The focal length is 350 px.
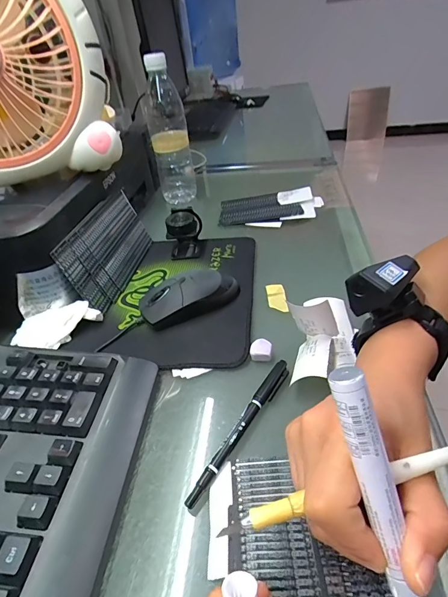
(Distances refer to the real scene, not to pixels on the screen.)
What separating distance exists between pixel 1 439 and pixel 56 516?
0.246ft

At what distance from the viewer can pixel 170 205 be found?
66.9 cm

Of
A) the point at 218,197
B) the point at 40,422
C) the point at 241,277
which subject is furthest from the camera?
the point at 218,197

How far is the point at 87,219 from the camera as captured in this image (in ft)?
1.367

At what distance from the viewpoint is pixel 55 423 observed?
0.263 meters

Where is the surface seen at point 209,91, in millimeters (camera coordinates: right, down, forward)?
(-67, -943, 1619)

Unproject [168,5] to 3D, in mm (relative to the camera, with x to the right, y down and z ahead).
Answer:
(-174, -916, 1110)

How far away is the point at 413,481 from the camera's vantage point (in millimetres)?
172

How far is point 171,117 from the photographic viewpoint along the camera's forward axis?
0.590 m

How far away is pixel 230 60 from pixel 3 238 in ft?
6.720

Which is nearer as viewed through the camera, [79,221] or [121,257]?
[79,221]

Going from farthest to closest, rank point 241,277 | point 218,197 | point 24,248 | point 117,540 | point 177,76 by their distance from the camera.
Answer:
point 177,76, point 218,197, point 241,277, point 24,248, point 117,540

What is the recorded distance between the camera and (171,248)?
0.517 meters

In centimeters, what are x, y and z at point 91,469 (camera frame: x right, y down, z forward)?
(-9.3, 12.0, 24.9)

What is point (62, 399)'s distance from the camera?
0.281m

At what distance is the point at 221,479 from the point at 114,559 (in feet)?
0.262

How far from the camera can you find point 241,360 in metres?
0.334

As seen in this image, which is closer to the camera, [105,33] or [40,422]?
[40,422]

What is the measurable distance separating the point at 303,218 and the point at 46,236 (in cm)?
37.2

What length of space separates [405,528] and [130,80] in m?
1.812

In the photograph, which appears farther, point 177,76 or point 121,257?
point 177,76

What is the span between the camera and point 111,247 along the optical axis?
45.0 centimetres

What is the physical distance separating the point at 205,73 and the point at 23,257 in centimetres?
156.0
